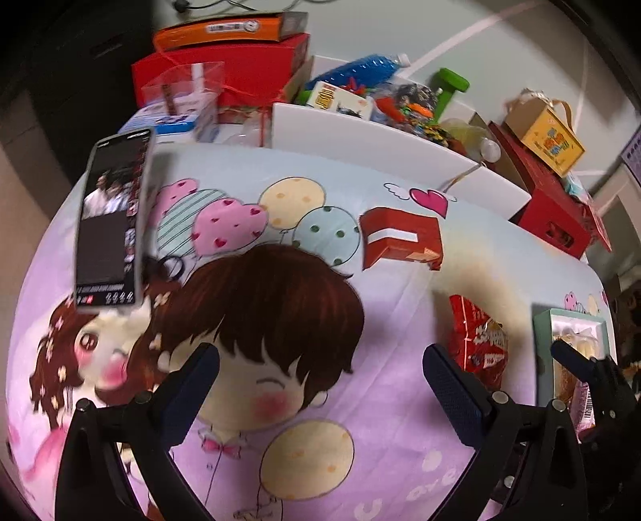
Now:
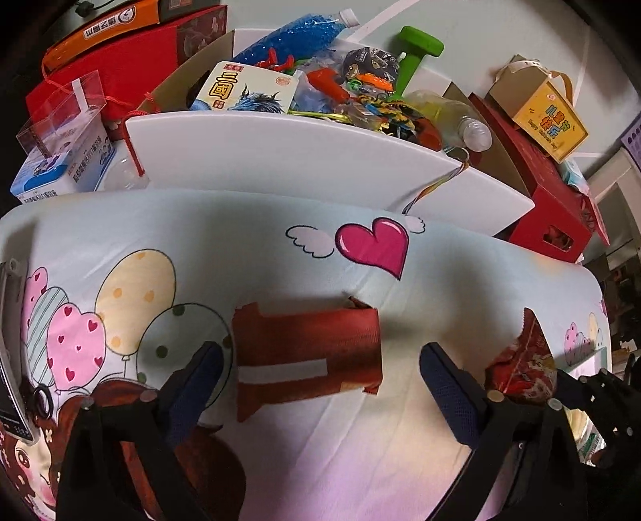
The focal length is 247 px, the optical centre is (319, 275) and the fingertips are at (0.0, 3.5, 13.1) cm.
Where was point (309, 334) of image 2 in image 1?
[408, 220]
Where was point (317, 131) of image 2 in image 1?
[394, 135]
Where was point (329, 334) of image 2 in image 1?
[417, 223]
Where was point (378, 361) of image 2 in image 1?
[441, 242]
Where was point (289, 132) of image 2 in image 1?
[382, 133]
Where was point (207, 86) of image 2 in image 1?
[313, 96]
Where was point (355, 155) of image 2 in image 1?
[416, 152]
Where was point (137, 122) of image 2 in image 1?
[283, 106]
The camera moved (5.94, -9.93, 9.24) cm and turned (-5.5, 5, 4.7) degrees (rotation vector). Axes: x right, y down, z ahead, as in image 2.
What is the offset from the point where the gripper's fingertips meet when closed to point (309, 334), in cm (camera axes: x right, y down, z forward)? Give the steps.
Same point in image 1: (408, 220)
Lens distortion: small
With the camera's turn undone = (408, 220) rotated by (5.5, -5, -4.7) degrees = (381, 190)
Shift in y = 190 - 334 = -144 px
Pixels from centre = 190 - 275 = -85 px
Depth = (focal length * move down - pixels from centre * move ahead) / shift = (247 * (-9.93) - (-85) * 9.24) / (-144) = (-2452.71 - (-785.4)) / (-144) = -1667.31 / (-144) = 11.6 cm
Right of the camera = (x - centre x) * depth / focal length = (309 - 319) * 11.6 / 247 = -0.5 cm
Down from the camera = (y - centre y) * depth / focal length = (334 - 275) * 11.6 / 247 = 2.8 cm
From the fingertips = (right, down, depth) - fingertips = (-0.5, 2.8, 11.6) - (0.0, 3.5, 13.1) = (-0.5, -0.7, -1.5) cm
If I closed now, would that point be between the fingertips? maybe
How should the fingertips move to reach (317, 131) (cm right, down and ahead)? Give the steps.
Same point in image 1: (394, 135)
Lens distortion: too large to triangulate
Estimated depth ~ 14.6 cm
Right of the camera ~ -0.1 cm
Down from the camera ~ -9.7 cm
From the fingertips = (right, down, depth) - fingertips = (-0.1, -9.7, 14.6) - (0.0, 3.5, 13.1) = (-0.1, -13.2, 1.5) cm
If I closed now, would that point be between the fingertips? no
